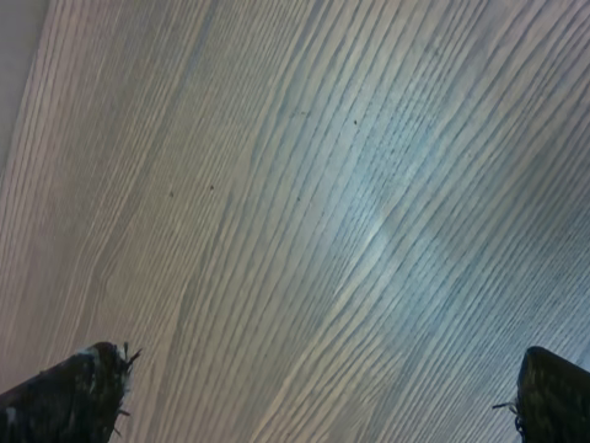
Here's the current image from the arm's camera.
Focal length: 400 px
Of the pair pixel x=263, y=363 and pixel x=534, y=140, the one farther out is pixel x=263, y=363.
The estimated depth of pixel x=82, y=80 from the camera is 39 centimetres.
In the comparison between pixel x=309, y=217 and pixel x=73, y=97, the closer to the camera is pixel x=309, y=217.
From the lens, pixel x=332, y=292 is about 32 centimetres away.
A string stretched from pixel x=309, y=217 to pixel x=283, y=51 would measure 13 centimetres.
